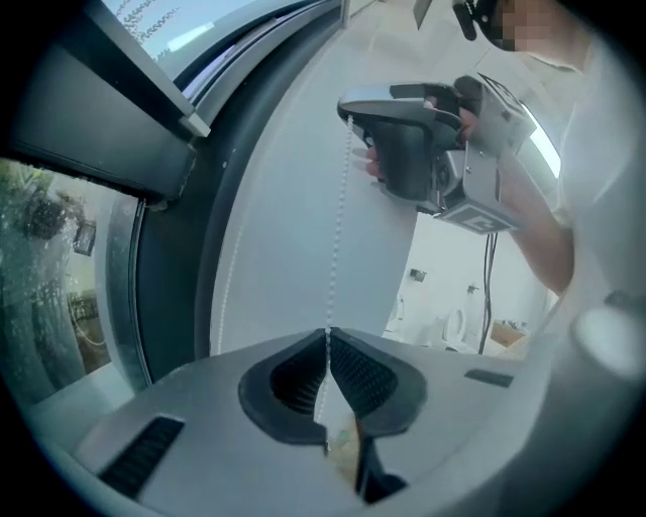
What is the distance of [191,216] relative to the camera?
13.4 centimetres

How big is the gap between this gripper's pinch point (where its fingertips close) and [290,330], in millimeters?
111

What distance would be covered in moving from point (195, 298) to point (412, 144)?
0.864 ft

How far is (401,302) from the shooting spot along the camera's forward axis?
5.080 ft

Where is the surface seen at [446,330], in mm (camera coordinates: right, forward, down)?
(1500, 1465, 904)

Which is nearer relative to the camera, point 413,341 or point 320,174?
point 320,174

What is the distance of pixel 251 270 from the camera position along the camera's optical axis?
0.180 m

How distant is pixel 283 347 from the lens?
0.249ft

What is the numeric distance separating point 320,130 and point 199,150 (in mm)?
160

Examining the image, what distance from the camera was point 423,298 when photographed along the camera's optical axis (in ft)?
5.348

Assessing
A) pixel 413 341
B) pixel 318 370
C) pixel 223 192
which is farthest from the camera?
pixel 413 341

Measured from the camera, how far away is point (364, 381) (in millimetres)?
68

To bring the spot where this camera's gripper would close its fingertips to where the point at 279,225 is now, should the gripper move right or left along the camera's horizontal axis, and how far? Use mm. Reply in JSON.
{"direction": "left", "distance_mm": 64}

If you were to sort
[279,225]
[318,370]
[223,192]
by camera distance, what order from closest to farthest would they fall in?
[318,370] < [223,192] < [279,225]

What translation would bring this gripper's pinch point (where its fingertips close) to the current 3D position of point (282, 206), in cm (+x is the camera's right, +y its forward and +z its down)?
(-6.1, 7.1, -11.7)

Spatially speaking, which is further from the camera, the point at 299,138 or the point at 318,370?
the point at 299,138

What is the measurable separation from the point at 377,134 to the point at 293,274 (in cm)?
17.4

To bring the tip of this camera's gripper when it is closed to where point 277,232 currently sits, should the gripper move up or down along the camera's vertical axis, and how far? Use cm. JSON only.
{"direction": "up", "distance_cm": 8.4}

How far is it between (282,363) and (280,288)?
0.132m

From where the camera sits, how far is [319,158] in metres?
0.182

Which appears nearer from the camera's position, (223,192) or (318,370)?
(318,370)

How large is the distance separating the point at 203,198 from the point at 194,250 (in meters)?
0.058

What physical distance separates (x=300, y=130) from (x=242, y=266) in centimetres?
19.9

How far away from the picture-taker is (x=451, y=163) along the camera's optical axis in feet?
0.263

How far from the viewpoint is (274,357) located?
0.213 ft

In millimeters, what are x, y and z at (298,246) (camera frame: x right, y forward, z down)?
(-33, 188, -13)

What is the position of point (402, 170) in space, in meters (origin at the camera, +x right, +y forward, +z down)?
(0.069, 0.115, -0.077)
